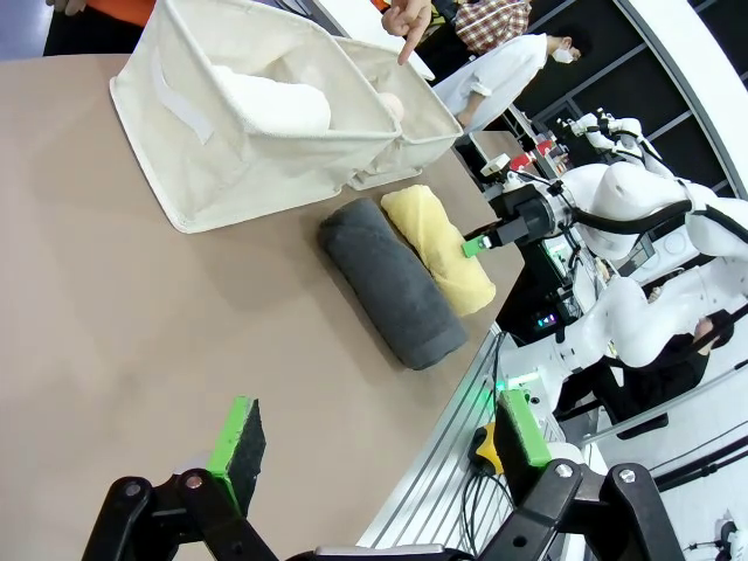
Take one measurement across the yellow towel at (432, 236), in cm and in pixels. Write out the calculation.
Physical size ≈ 21.2 cm
Edge pixels: (402, 191), (480, 307)
Apparent size = √((480 − 402)² + (307 − 191)²) = 140 px
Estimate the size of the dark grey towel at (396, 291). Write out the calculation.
Physical size ≈ 20.5 cm
Edge pixels: (340, 208), (441, 358)
Apparent size = √((441 − 340)² + (358 − 208)²) = 181 px
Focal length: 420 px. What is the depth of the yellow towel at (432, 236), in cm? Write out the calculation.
Distance from the camera = focal length × physical size / apparent size = 420 × 21.2 / 140 = 63.6 cm
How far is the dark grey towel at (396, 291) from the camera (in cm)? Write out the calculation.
Distance from the camera = focal length × physical size / apparent size = 420 × 20.5 / 181 = 47.6 cm
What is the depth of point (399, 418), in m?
0.462
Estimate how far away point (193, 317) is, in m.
0.340
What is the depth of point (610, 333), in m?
0.834
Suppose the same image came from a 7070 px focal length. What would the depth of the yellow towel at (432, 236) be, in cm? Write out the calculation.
Distance from the camera = focal length × physical size / apparent size = 7070 × 21.2 / 140 = 1070.6 cm
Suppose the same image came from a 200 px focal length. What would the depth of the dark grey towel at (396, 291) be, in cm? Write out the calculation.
Distance from the camera = focal length × physical size / apparent size = 200 × 20.5 / 181 = 22.7 cm
